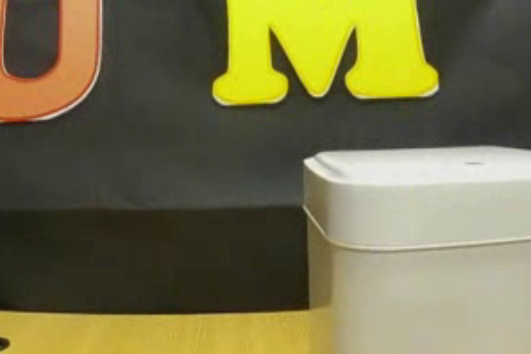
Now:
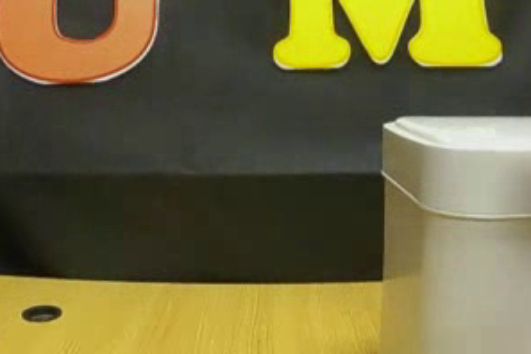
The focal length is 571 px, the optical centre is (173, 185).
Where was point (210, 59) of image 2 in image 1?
[151, 96]
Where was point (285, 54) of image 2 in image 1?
[223, 90]
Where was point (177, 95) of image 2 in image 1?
[119, 132]
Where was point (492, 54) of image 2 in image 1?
[429, 84]
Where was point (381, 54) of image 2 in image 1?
[319, 88]
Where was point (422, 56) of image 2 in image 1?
[359, 88]
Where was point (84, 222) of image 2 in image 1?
[31, 255]
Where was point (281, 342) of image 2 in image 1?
out of view
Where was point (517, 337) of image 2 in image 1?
out of view
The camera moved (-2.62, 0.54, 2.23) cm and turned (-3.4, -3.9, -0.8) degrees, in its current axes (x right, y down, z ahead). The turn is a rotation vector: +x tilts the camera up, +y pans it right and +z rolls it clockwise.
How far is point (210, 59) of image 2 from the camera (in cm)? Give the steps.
In image 1: (151, 96)
Lens distortion: too large to triangulate
Depth by eye ≈ 78.4 cm
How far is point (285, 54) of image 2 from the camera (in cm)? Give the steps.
In image 1: (223, 90)
Lens distortion: too large to triangulate
Depth by eye ≈ 76.3 cm
